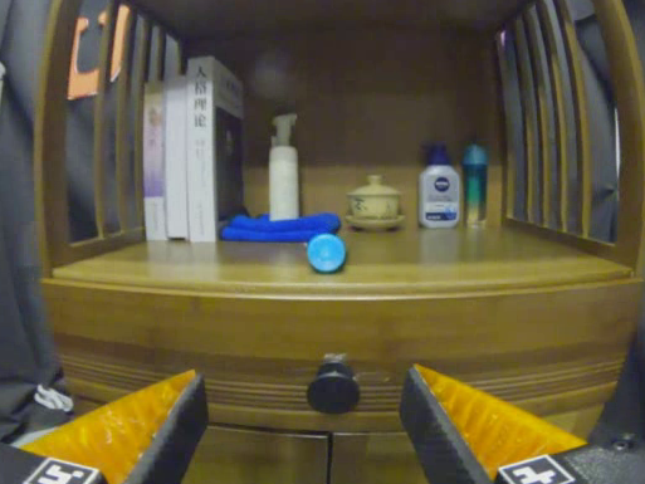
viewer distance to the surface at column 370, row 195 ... 55.8 centimeters.
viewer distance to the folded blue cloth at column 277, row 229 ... 50.7 centimeters.
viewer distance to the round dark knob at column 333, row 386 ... 27.5 centimeters.
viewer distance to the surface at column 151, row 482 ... 8.0 centimeters.
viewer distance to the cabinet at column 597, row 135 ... 79.4 centimeters.
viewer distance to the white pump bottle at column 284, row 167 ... 58.5 centimeters.
